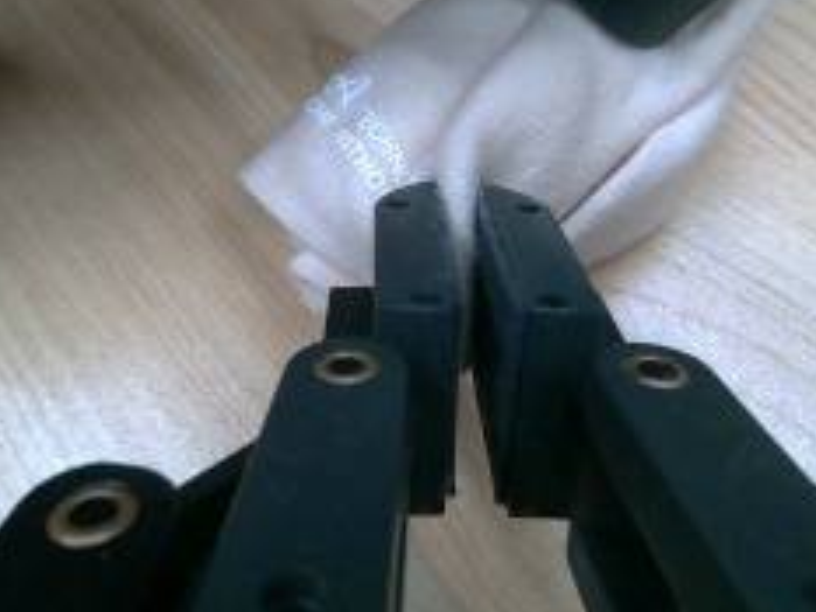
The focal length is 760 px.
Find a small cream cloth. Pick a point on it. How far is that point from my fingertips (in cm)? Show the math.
Where the fingertips would meet: pixel (454, 267), depth ≈ 11.2 cm
Small cream cloth: pixel (495, 92), depth ≈ 9.3 cm
Ahead = object depth − fingertip depth = 9.3 − 11.2 = -1.9 cm
Right of the fingertips ≈ 0.4 cm
Down from the fingertips ≈ -2.2 cm
Straight-line distance = √(ahead² + right² + down²) = √((-1.9)² + 0.4² + (-2.2)²) = 2.9 cm
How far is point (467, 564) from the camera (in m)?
0.103
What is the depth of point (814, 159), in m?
0.129
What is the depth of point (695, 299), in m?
0.119
